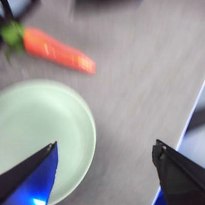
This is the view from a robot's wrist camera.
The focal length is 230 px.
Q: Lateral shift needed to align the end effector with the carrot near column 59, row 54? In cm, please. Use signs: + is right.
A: -8.4
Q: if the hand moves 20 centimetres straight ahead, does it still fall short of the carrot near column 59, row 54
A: Yes.
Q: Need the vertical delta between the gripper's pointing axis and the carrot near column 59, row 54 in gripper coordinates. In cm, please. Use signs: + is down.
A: -0.4
